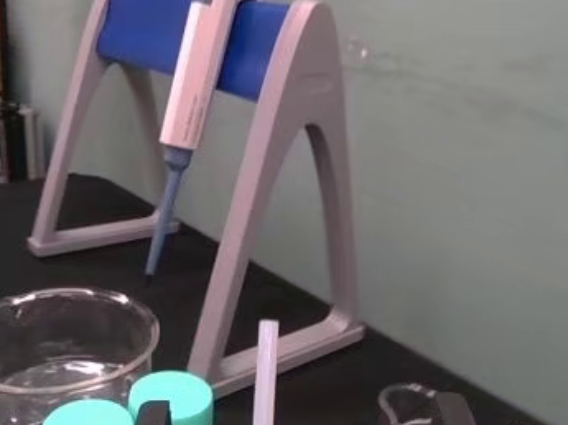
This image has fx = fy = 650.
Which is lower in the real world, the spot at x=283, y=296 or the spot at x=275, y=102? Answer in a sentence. The spot at x=283, y=296 is lower.
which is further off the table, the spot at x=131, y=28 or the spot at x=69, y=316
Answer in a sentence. The spot at x=131, y=28 is higher.
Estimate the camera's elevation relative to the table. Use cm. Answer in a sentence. It's 28.8cm up.
